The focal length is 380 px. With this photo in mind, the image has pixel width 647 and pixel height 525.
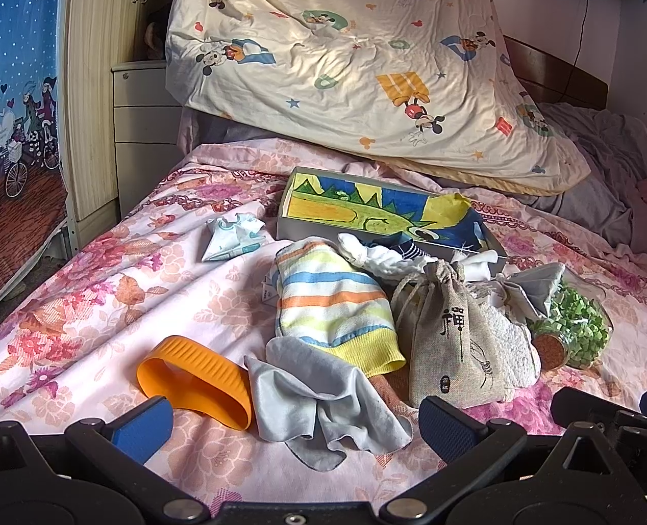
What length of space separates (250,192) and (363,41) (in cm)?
56.7

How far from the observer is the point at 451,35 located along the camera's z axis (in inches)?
35.76

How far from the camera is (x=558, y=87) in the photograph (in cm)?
131.2

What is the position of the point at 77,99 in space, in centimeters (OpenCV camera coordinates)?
(-74.5, -53.9, 93.3)

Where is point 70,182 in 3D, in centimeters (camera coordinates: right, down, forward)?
(-79.6, -28.2, 101.0)

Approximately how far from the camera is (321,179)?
2.488 ft

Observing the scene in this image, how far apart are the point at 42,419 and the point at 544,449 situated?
299 millimetres

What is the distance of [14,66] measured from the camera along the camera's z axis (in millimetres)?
602

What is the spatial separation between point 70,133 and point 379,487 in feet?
4.027

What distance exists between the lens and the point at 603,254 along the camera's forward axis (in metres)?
0.744

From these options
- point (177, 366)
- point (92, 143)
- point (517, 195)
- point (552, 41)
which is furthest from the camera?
point (552, 41)

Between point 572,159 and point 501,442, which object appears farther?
point 572,159

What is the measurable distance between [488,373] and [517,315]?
0.133 metres

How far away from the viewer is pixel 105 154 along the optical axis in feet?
3.790

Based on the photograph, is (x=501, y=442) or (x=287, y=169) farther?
(x=287, y=169)

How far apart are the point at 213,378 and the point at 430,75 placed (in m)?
0.860

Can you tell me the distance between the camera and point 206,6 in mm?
828

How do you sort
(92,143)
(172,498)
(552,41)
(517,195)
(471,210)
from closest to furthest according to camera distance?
(172,498) → (471,210) → (517,195) → (92,143) → (552,41)

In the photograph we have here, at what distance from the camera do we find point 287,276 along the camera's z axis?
0.376 meters

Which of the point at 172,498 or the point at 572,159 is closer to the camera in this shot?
the point at 172,498

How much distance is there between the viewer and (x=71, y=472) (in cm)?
7.1

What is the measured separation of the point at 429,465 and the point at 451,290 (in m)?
0.157

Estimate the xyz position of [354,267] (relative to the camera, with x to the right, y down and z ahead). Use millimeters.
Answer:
(34, 5, 421)
